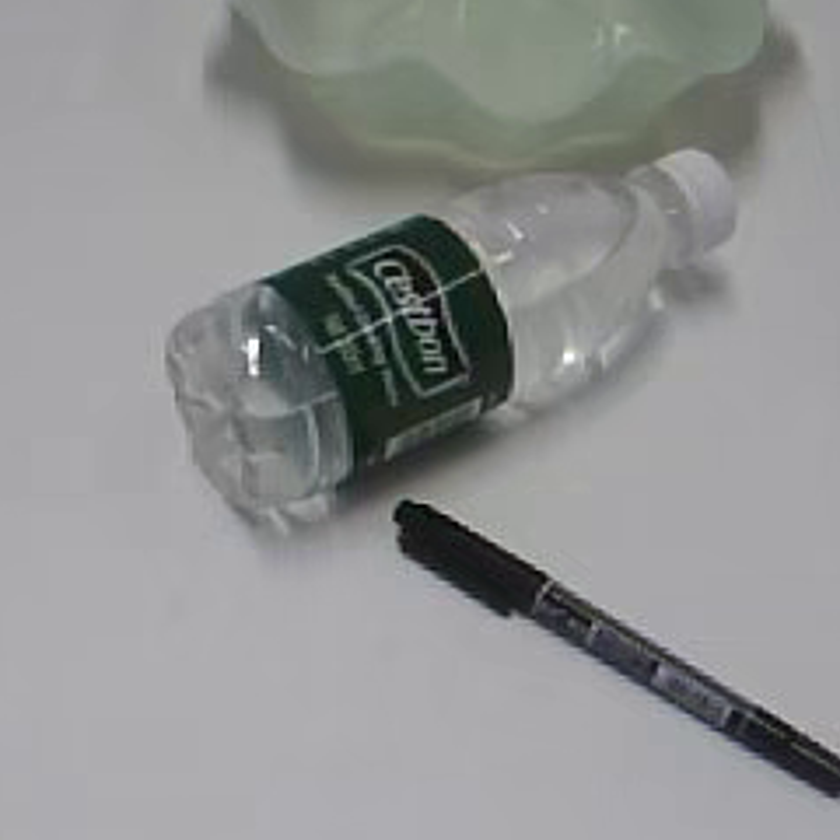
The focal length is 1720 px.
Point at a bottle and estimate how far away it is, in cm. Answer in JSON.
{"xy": [365, 351], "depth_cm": 44.6}
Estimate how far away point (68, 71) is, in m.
0.616
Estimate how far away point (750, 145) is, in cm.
59.2
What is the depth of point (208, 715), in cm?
43.0
